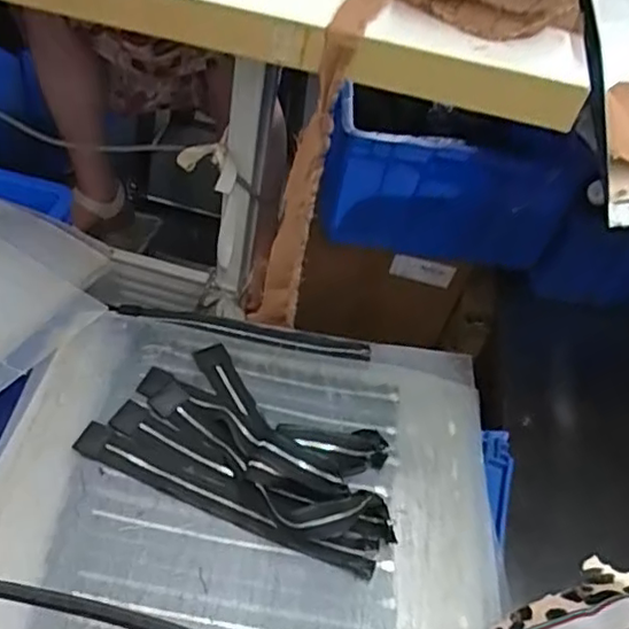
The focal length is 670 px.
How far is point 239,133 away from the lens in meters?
0.793

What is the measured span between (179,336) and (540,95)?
0.415 m

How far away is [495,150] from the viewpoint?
99.6cm

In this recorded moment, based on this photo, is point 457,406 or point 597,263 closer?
point 457,406

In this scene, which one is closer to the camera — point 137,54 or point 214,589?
point 214,589

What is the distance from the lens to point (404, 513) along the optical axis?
617mm

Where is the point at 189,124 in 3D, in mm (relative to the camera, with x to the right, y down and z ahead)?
(-277, -416, 1487)

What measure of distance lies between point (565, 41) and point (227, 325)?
42.6cm

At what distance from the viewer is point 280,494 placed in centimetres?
60.2

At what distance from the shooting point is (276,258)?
70.8 centimetres

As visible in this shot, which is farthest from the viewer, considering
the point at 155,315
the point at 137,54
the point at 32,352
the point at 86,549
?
the point at 137,54

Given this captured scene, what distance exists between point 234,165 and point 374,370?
30.5 cm

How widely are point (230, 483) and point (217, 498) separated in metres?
0.019

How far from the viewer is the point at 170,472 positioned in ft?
2.004

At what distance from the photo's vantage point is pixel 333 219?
1.068m

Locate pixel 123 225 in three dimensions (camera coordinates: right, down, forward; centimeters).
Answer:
(-37.7, -17.4, 130.1)

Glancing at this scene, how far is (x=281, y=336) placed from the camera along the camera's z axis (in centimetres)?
76.3

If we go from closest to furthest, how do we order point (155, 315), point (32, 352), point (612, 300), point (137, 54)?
point (32, 352) → point (155, 315) → point (137, 54) → point (612, 300)

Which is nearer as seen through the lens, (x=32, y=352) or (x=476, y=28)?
(x=476, y=28)

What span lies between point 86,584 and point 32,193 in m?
0.582

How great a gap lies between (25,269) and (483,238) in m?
0.690

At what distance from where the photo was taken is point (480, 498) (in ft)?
2.176

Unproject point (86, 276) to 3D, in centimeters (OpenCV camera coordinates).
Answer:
(-27.3, -4.6, 78.3)
